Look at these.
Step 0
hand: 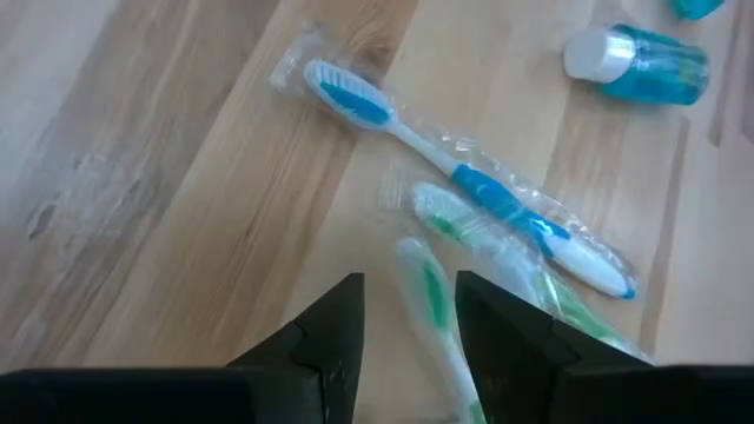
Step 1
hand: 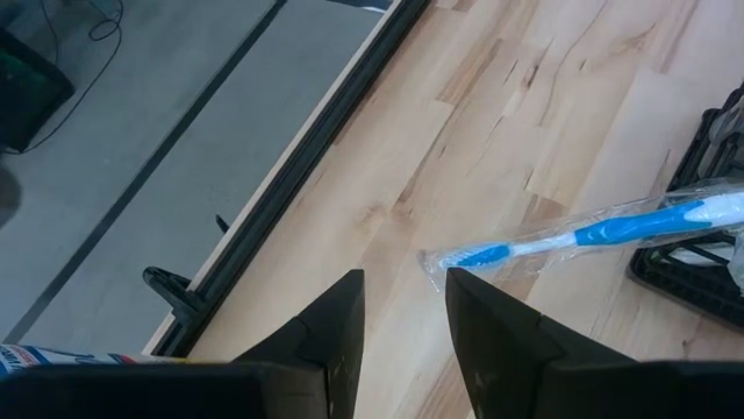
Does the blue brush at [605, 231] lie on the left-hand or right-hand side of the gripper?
Right.
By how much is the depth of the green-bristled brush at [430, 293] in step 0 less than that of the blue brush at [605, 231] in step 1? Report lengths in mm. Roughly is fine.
28 millimeters.
